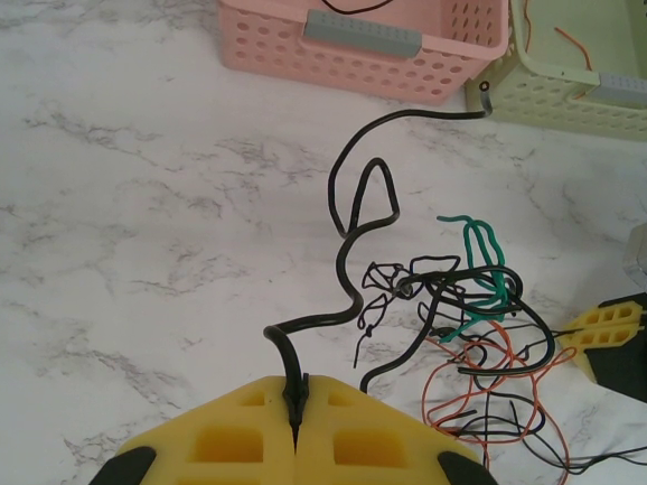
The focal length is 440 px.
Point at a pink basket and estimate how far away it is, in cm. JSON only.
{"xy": [465, 33], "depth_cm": 35.7}
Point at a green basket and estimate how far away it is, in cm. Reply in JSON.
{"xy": [544, 86], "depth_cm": 33.1}
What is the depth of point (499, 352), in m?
0.340
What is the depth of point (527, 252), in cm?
36.5
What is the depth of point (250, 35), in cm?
30.9
